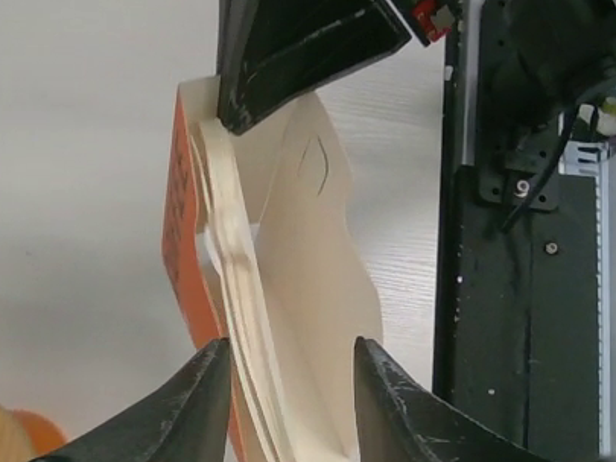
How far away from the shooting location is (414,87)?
521mm

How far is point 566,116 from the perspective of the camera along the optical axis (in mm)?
501

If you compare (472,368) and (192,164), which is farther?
(472,368)

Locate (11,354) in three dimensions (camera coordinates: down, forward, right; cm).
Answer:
(8.9, 41.6, -21.4)

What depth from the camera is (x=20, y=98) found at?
0.475m

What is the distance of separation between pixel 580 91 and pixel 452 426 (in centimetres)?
38.1

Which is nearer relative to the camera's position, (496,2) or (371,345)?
(371,345)

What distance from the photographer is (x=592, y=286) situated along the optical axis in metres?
0.481

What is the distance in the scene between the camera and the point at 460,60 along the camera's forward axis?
20.90 inches

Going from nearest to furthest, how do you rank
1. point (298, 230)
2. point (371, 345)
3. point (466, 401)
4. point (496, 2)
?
1. point (371, 345)
2. point (298, 230)
3. point (466, 401)
4. point (496, 2)

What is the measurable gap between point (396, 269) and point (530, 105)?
0.548ft

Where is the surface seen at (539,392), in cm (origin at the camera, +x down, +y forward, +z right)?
(12.5, 44.9, 17.8)

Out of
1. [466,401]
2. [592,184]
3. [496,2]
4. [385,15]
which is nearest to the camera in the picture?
[385,15]

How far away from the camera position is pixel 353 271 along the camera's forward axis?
242 millimetres

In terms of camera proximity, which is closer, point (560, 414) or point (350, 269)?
point (350, 269)

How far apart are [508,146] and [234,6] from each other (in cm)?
35.1

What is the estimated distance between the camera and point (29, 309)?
42.8 cm

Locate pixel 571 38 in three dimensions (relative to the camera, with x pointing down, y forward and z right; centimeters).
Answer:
(-12.4, 39.7, 17.1)

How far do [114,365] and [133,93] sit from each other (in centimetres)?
21.8

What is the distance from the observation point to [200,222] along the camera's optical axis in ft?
0.768

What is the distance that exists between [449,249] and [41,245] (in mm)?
318

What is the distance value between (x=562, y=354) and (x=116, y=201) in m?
0.367

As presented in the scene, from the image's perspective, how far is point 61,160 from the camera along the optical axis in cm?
46.4
